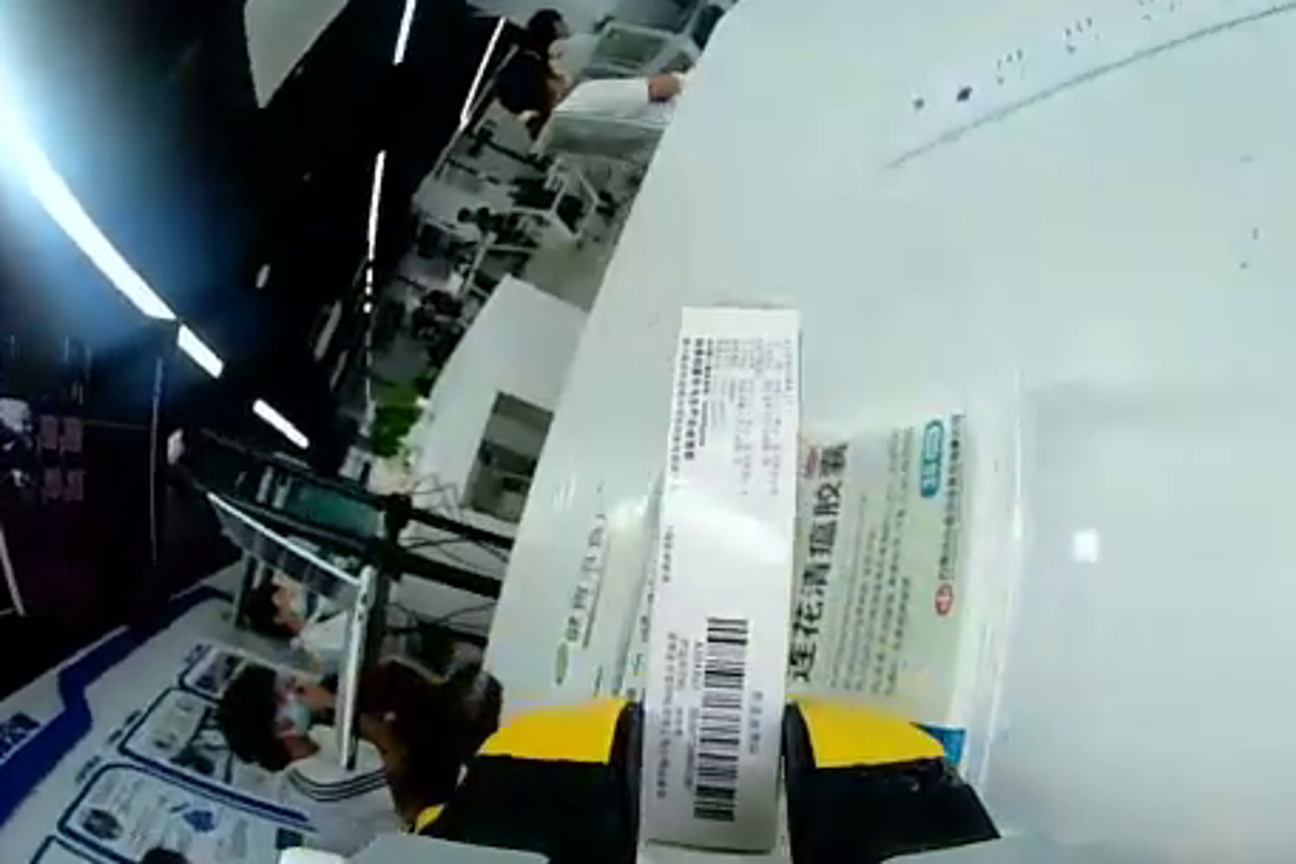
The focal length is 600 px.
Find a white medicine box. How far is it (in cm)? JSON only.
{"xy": [717, 564], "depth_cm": 11.6}
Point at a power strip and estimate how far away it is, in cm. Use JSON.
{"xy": [1132, 15], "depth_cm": 16.5}
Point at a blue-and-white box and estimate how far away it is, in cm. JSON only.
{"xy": [876, 569], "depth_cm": 16.5}
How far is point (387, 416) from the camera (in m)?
2.639
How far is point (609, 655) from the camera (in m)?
0.230
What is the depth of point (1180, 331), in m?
0.135
